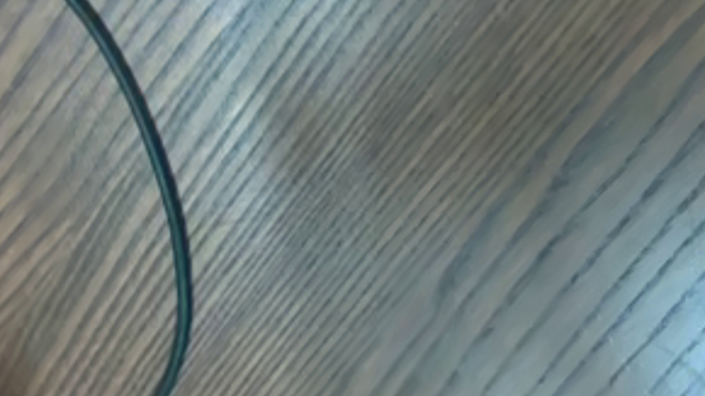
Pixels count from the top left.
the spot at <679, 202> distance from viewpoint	8.9 in
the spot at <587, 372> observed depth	9.6 in
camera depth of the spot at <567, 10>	8.5 in
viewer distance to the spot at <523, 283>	9.3 in
